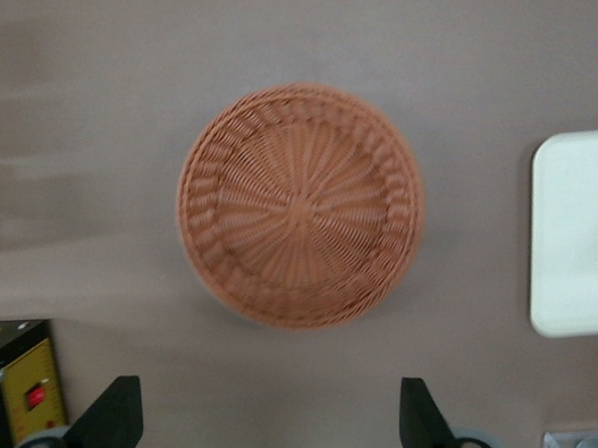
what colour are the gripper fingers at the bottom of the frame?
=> Black, or very dark
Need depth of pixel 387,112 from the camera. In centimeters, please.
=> Its depth is about 55.3cm.
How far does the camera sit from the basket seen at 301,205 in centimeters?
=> It's 56.4cm away.
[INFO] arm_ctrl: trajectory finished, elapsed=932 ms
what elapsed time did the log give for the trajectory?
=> 932 ms
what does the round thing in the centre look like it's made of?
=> It looks like woven wicker or a similar woven strand material.
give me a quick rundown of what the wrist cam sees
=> A round, empty wicker basket sits in the middle of a plain greyish surface. A pale rounded-corner item is cut off at the right edge, and a yellow and black object with a red switch-like part is at the lower left. Two dark gripper fingers poke in from the bottom.
